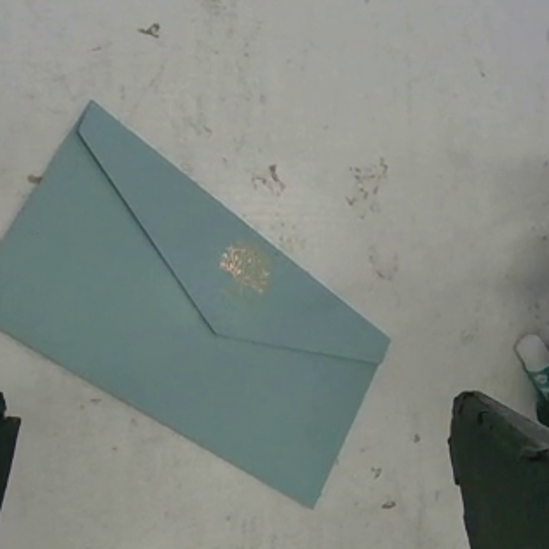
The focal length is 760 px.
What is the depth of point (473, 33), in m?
0.485
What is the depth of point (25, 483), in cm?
33.5
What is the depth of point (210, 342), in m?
0.385
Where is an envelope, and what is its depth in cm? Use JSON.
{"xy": [135, 284], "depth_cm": 36.1}
